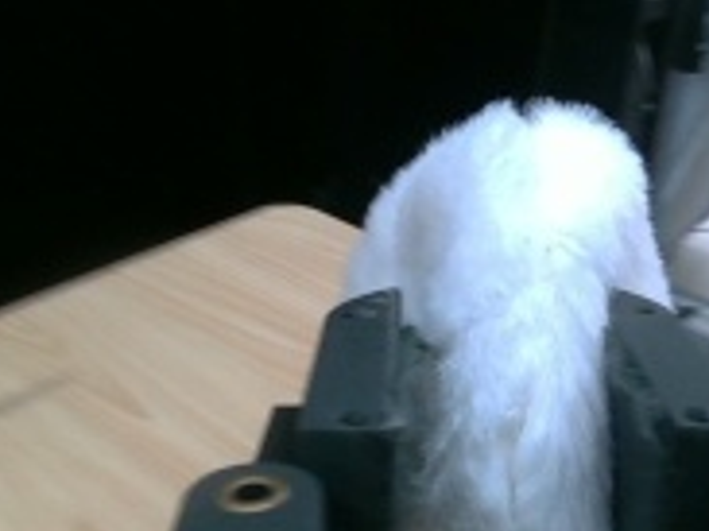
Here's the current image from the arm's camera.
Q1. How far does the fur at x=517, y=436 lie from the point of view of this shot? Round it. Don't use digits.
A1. nine centimetres

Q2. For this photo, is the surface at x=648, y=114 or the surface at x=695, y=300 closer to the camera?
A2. the surface at x=648, y=114

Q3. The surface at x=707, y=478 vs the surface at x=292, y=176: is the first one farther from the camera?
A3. no

